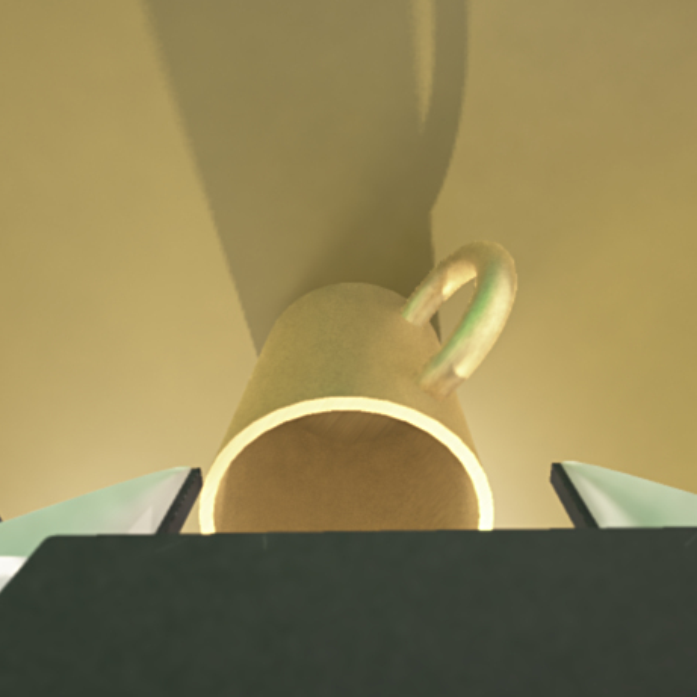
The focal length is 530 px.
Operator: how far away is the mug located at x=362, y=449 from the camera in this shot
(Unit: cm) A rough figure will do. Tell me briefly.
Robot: Close to 21 centimetres.
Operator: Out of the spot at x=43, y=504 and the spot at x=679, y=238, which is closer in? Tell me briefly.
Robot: The spot at x=679, y=238, it seems.
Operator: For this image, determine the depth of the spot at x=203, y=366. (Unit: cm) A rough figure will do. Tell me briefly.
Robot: Looks like 21 centimetres.
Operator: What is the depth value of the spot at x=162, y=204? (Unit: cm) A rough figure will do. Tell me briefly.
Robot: 18 centimetres from the camera.
